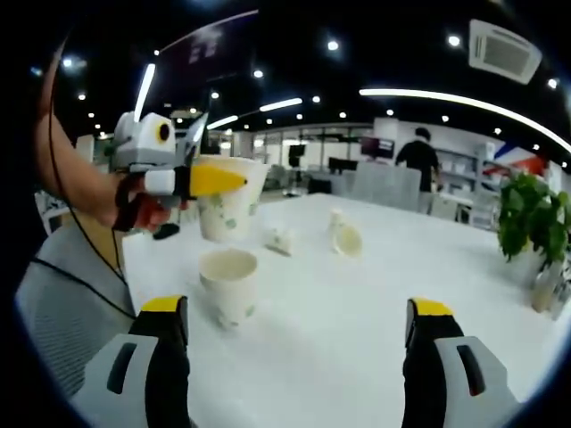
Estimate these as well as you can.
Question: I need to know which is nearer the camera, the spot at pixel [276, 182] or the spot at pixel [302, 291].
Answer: spot at pixel [302, 291]

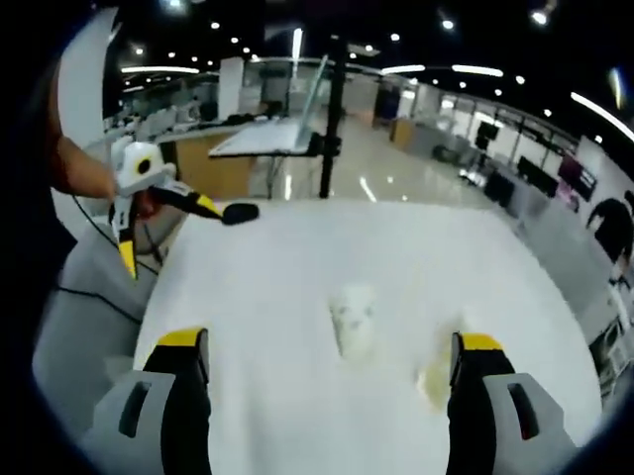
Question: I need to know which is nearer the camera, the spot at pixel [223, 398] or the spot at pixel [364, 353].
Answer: spot at pixel [223, 398]

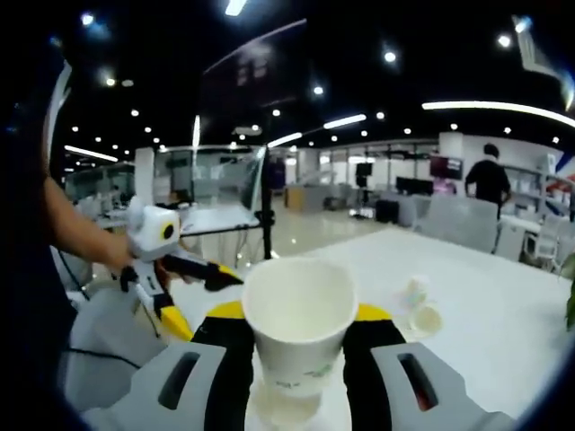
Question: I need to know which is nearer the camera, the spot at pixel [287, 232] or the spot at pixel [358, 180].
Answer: spot at pixel [287, 232]

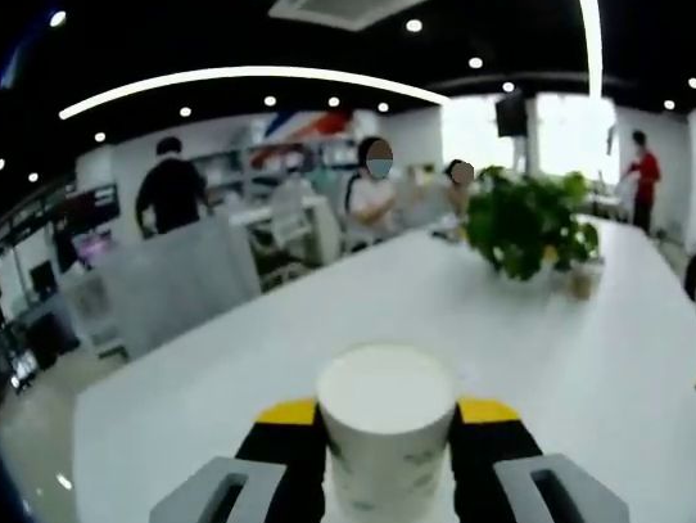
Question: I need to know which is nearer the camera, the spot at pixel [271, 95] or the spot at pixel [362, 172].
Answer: spot at pixel [362, 172]

